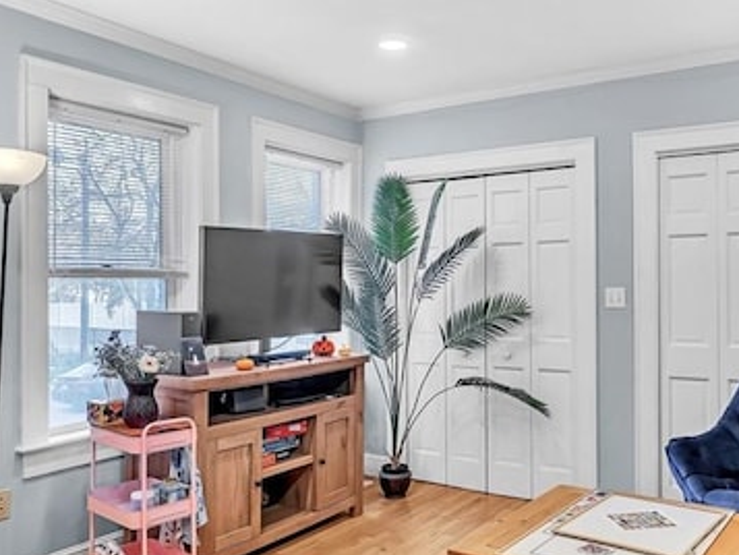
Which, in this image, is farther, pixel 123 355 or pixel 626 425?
pixel 626 425

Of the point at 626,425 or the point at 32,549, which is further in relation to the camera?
the point at 626,425

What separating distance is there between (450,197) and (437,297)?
2.13 feet

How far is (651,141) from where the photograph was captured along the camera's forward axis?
3.83m

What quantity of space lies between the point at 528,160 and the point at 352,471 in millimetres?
2079

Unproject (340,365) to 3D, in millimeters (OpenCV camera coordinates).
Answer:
(-151, 485, 3994)

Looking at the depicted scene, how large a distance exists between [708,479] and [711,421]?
82 cm

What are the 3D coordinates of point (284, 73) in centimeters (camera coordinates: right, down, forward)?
(-47, -115, 411)

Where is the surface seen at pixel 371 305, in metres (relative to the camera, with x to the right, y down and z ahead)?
(0.02, 0.17, 4.46)

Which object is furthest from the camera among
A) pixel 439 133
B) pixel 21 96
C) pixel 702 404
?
pixel 439 133

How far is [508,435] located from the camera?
14.3ft

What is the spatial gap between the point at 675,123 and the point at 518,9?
1244 mm

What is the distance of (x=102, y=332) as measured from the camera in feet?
11.5

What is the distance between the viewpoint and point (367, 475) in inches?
192

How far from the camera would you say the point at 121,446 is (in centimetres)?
301

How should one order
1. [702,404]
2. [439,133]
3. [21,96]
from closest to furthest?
1. [21,96]
2. [702,404]
3. [439,133]

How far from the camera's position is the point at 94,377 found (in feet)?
11.3

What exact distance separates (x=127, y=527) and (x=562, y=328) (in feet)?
8.24

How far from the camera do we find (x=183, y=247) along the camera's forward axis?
3808 mm

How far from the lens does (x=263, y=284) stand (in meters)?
3.75

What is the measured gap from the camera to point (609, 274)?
3.96 meters

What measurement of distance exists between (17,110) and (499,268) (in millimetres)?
2681
